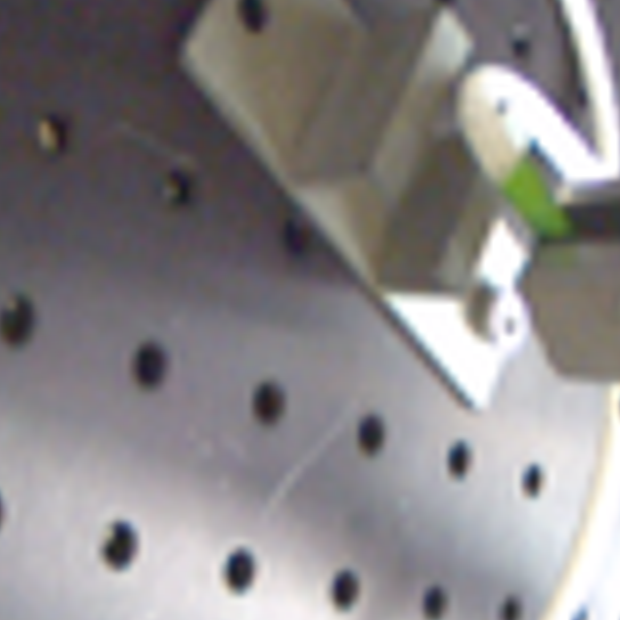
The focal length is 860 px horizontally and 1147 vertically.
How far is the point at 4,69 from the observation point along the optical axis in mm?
132

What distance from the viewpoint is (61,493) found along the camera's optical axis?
0.458ft

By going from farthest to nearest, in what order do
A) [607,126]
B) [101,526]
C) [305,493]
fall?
[607,126] > [305,493] > [101,526]

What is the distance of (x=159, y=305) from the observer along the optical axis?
0.148m

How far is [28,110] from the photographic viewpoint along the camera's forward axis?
13.5 cm

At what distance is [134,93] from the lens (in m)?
0.144

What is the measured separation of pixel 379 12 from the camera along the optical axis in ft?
0.555

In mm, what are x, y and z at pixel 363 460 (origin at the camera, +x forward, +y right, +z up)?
(171, 11, -23)

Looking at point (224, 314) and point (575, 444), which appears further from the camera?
point (575, 444)

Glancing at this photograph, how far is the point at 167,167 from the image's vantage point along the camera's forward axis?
0.148 metres

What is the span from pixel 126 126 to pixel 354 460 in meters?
0.066

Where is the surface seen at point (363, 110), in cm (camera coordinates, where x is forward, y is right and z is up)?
(14.6, 0.9, 2.6)

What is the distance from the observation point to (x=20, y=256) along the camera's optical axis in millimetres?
135

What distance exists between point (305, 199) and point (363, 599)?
62mm

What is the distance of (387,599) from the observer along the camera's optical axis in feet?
0.574

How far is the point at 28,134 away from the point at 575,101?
0.129 m

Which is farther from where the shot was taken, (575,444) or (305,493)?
(575,444)

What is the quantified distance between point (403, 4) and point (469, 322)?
5.2 centimetres

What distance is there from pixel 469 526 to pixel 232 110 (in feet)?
0.286

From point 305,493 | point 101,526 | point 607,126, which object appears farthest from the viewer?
point 607,126

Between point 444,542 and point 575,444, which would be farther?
point 575,444

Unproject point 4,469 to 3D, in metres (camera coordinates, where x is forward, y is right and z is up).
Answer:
(0.135, -0.050, -0.020)
